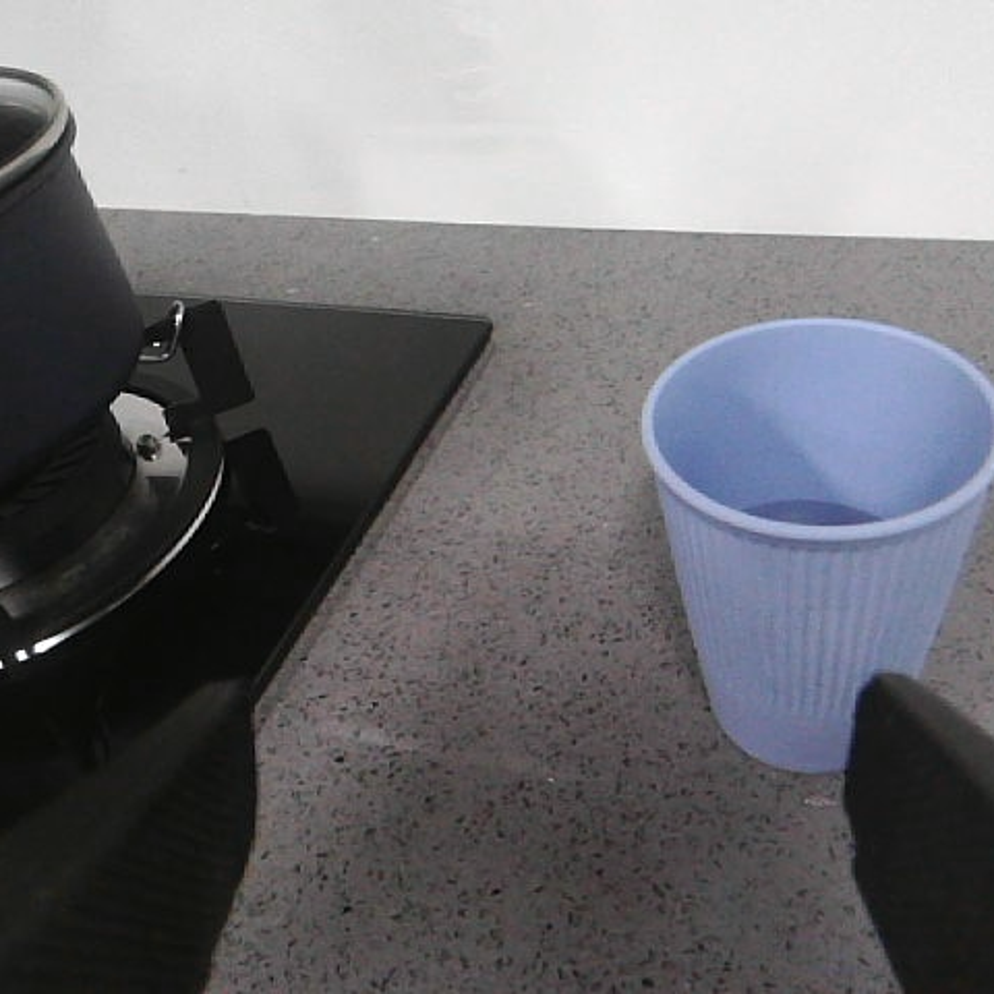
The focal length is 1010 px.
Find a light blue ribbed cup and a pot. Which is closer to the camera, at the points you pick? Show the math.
Light blue ribbed cup: at (829, 450), depth: about 27.1 cm
Pot: at (17, 319), depth: about 31.4 cm
Depths: 27.1 < 31.4
Closer: light blue ribbed cup
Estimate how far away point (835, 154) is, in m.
0.489
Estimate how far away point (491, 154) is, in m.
0.545
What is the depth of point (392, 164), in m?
0.568
